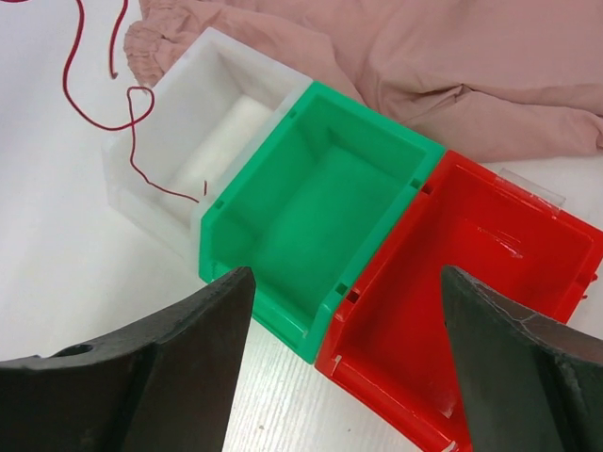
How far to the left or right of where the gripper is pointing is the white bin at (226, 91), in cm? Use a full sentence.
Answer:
The left/right gap between the gripper fingers and the white bin at (226, 91) measures 12.0cm to the left.
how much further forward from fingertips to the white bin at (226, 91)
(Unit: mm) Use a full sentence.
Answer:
The axial distance from the jaws to the white bin at (226, 91) is 280mm.
